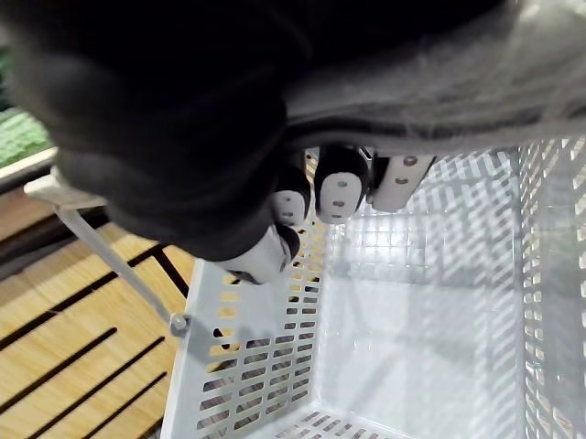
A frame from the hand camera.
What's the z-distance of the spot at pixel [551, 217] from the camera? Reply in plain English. The depth is 16.9 cm.
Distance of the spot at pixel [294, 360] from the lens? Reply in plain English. Maybe 30.6 cm.
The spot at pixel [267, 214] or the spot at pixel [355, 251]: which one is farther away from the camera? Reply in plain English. the spot at pixel [355, 251]
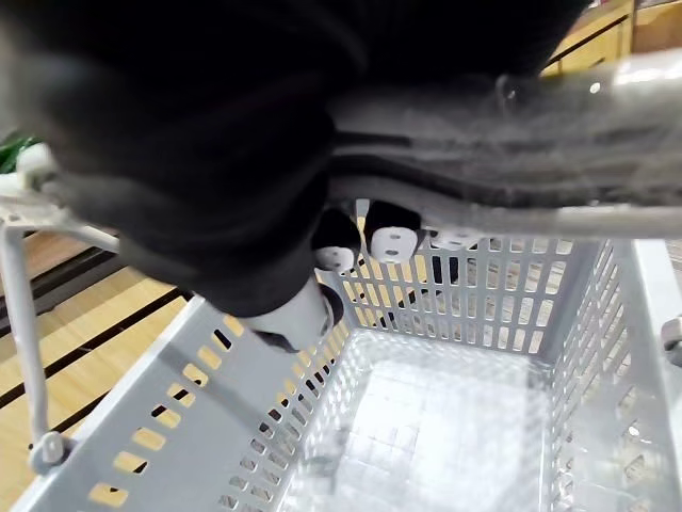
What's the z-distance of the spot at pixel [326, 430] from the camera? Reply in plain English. The depth is 32.0 cm.
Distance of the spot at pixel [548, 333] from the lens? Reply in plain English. Maybe 27.6 cm.
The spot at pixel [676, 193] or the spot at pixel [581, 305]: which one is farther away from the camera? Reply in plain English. the spot at pixel [581, 305]
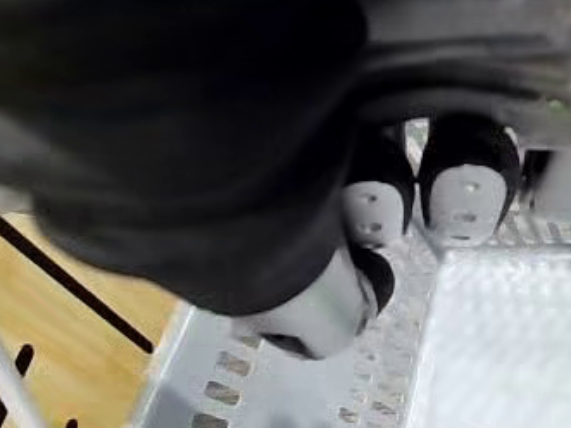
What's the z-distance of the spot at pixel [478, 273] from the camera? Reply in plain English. The depth is 35.5 cm.
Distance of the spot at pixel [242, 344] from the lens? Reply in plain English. Maybe 21.8 cm.
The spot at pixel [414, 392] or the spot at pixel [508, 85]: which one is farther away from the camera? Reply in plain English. the spot at pixel [414, 392]
